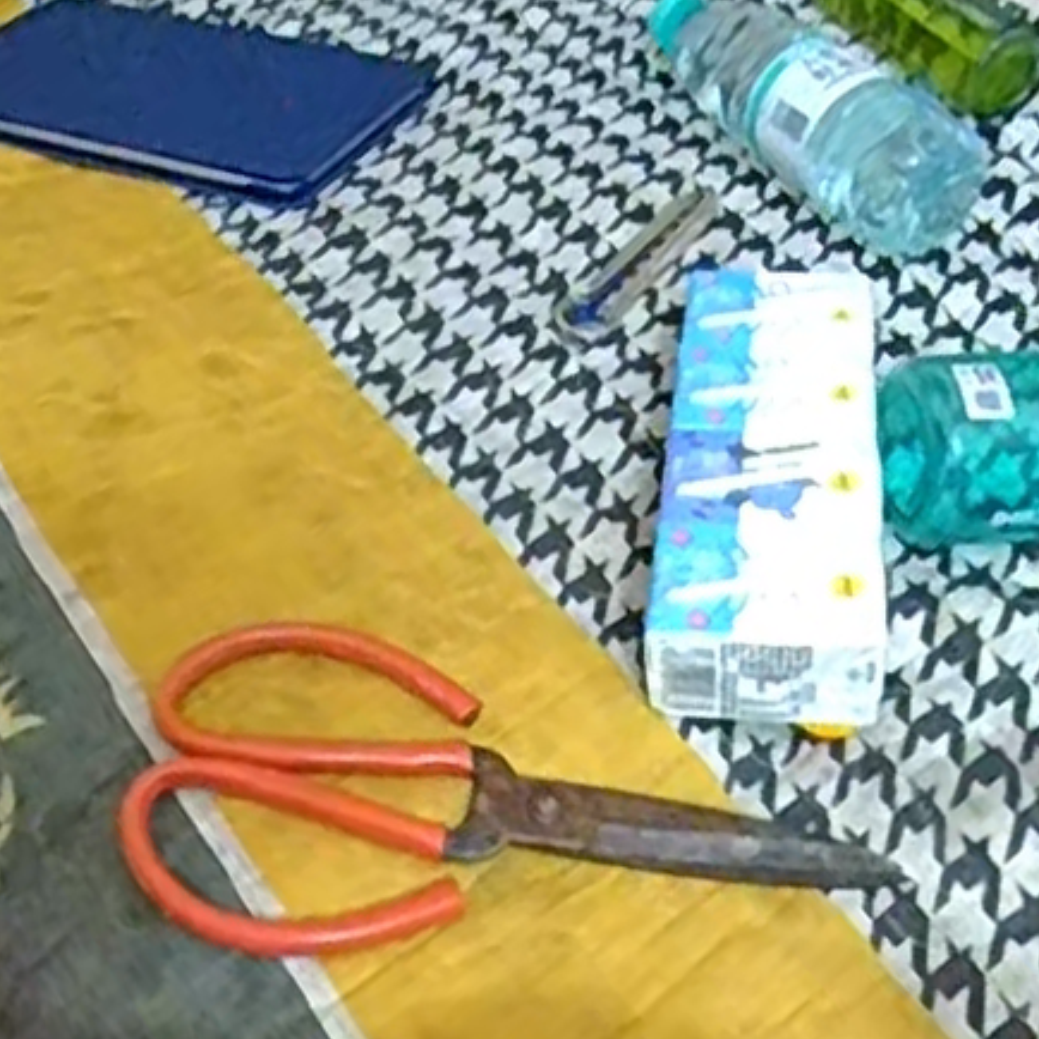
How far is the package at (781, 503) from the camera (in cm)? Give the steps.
Endpoints: (799, 272), (758, 723)
Real span: about 16.4 cm
Span in the image = sqrt((799 - 758)^2 + (723 - 272)^2) = 453 px
Focal length: about 1430 px
Depth = focal length * real span / span in the image = 1430 * 16.4 / 453 = 51.8 cm
